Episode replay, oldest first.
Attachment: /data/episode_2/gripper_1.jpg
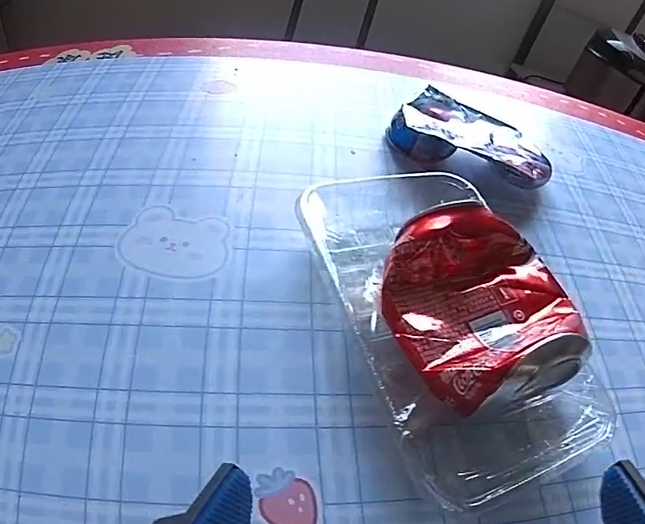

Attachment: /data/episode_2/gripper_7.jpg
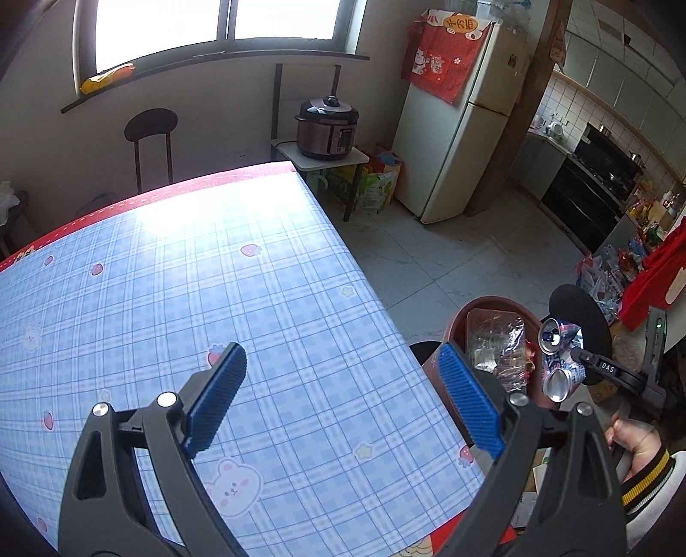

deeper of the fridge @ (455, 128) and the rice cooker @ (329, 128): The fridge
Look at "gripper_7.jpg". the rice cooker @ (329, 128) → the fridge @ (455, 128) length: 27.4 inches
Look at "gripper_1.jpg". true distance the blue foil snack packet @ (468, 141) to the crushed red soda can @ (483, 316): 6.5 inches
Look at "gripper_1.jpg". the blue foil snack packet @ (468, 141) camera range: 12.9 inches
